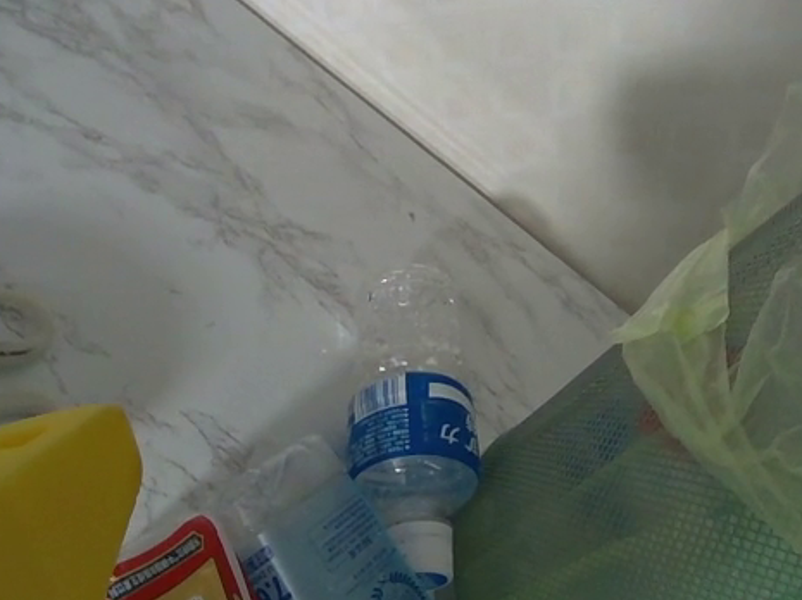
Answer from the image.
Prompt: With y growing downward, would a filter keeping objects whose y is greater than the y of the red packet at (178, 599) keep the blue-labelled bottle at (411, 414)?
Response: no

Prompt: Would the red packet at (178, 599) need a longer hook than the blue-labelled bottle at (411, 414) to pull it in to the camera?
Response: no

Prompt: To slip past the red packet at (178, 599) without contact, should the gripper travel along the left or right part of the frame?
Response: right

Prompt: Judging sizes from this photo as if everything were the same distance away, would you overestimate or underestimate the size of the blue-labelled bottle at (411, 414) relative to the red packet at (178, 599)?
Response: underestimate

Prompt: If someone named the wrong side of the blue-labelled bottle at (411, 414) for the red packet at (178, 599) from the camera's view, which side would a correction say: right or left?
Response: left

